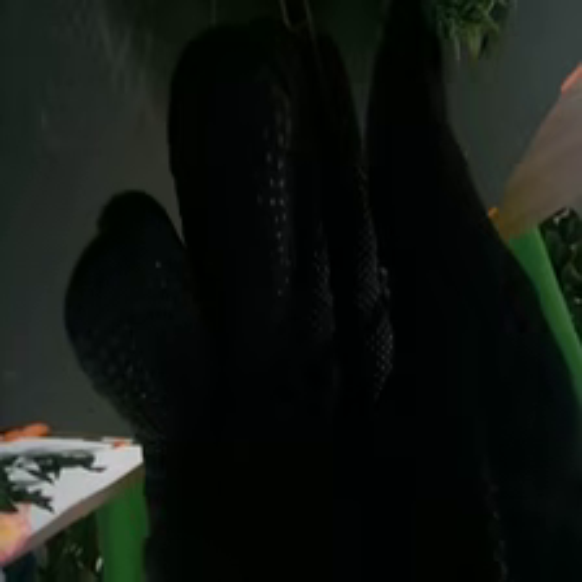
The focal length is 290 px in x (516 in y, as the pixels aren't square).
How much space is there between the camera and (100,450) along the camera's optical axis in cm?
30.3

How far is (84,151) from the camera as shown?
115mm

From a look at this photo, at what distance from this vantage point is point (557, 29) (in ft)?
0.565

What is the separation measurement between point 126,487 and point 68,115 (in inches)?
17.00

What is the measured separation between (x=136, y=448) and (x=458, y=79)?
0.375 metres

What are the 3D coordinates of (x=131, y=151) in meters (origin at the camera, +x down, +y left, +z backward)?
(-0.032, 0.068, -0.123)

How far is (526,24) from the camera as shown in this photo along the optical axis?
6.36 inches

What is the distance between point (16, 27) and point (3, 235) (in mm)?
61

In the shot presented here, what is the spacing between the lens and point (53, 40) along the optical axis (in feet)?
0.304

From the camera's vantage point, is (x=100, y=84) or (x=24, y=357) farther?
(x=24, y=357)

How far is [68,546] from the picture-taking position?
262.4 centimetres

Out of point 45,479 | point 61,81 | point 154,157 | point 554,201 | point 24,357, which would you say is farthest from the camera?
point 554,201

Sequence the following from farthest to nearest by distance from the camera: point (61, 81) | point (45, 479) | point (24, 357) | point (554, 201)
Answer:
point (554, 201), point (45, 479), point (24, 357), point (61, 81)

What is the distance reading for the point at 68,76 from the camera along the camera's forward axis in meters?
0.100

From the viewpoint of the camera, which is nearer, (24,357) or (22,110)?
(22,110)

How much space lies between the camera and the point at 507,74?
18.0 cm

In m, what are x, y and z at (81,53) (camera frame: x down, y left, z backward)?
(-0.044, 0.071, -0.097)

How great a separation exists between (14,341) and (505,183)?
0.378 m

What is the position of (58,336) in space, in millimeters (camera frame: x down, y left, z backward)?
(16, 137, -170)

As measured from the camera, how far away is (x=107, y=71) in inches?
4.06

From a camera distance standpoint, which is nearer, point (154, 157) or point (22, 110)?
point (22, 110)

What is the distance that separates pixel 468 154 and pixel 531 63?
0.047 metres

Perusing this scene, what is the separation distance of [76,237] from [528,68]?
0.264 metres
